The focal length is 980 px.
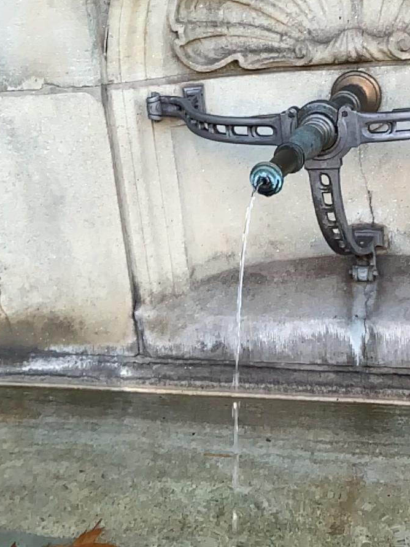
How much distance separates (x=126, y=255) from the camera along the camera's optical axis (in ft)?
6.39

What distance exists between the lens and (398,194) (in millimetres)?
1831

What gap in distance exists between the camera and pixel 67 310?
203 centimetres

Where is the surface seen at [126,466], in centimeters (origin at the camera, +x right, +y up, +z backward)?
(-16, -40, -207)

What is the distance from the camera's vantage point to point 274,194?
6.29ft

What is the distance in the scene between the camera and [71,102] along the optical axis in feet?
6.10

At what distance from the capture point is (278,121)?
165cm

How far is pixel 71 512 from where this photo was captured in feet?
6.87

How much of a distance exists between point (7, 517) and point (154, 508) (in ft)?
1.13

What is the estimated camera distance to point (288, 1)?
70.1 inches

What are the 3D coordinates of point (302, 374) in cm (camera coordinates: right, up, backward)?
(19, -19, -189)

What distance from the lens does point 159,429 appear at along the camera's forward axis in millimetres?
2044

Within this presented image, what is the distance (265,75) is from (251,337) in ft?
1.65

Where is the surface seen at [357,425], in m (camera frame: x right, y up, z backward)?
(0.30, -0.29, -1.91)
